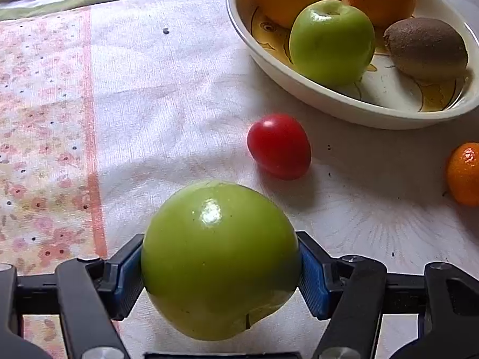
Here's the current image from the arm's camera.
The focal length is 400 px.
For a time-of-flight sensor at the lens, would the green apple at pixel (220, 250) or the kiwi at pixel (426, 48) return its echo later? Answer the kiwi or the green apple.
the kiwi
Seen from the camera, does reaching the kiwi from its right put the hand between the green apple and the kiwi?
no
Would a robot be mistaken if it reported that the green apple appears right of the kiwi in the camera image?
yes
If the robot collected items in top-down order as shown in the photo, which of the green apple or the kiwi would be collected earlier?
the kiwi
